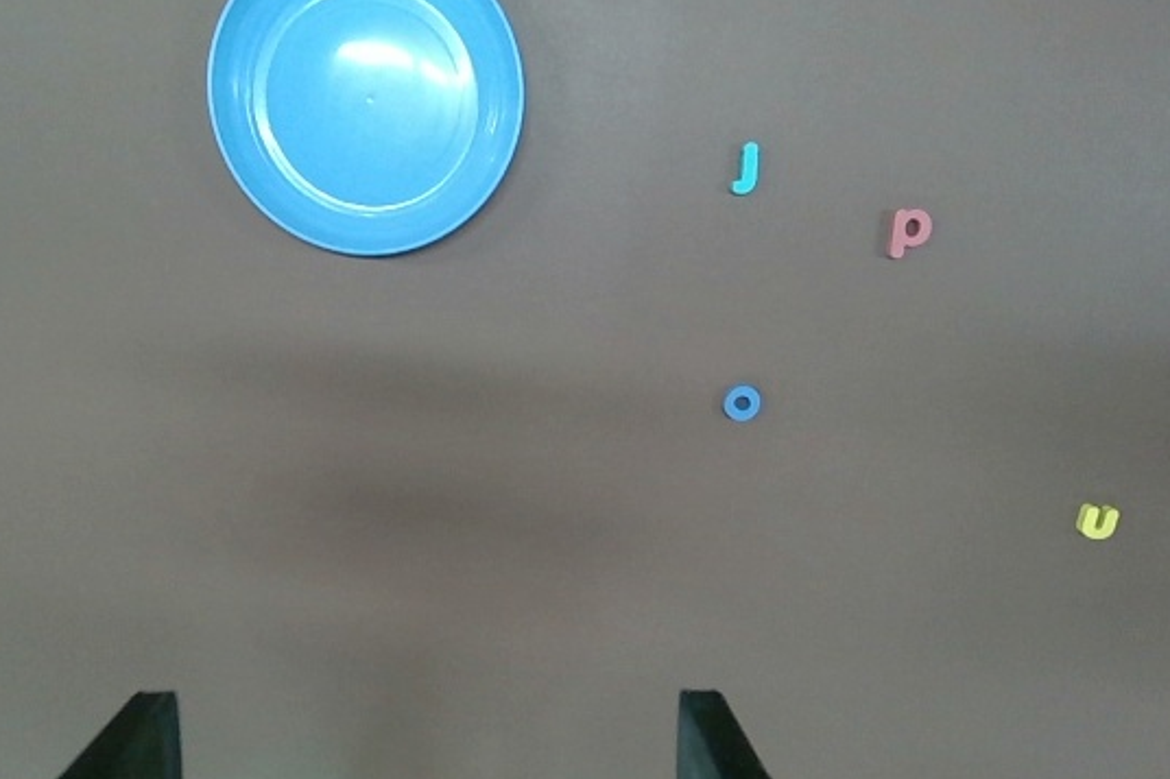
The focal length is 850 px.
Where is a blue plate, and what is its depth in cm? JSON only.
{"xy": [363, 68], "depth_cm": 54.1}
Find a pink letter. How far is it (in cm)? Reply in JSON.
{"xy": [911, 225], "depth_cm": 56.3}
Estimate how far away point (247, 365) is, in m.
0.593
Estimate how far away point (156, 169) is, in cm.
56.3
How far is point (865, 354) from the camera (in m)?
0.584
